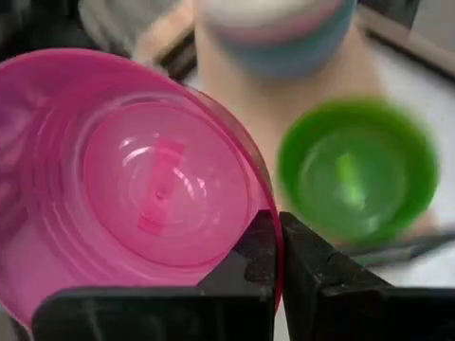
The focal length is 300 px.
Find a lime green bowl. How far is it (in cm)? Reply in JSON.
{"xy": [357, 170], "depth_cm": 27.4}
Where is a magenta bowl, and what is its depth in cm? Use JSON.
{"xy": [110, 180], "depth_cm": 14.4}
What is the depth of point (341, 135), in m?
0.283
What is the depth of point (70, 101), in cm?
12.8
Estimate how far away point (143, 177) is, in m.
0.141
